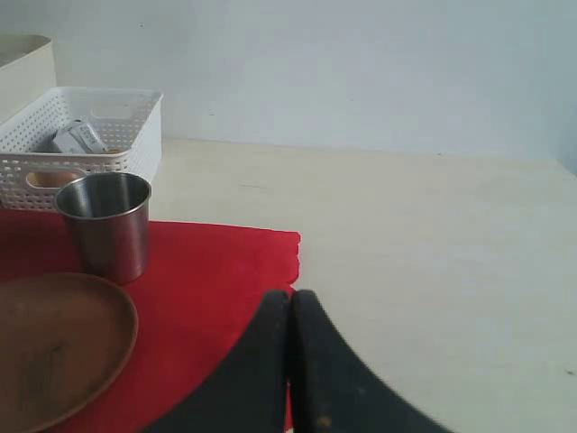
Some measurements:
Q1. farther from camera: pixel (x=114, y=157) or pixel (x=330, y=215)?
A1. Pixel (x=330, y=215).

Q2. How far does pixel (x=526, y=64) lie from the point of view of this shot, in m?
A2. 0.611 meters.

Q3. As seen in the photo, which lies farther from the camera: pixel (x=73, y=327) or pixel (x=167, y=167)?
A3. Pixel (x=167, y=167).

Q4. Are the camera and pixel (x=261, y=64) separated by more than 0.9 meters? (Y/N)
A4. N.

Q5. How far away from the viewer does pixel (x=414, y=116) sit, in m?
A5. 0.663 meters.

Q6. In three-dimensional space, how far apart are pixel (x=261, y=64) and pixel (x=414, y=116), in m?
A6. 0.237 meters.

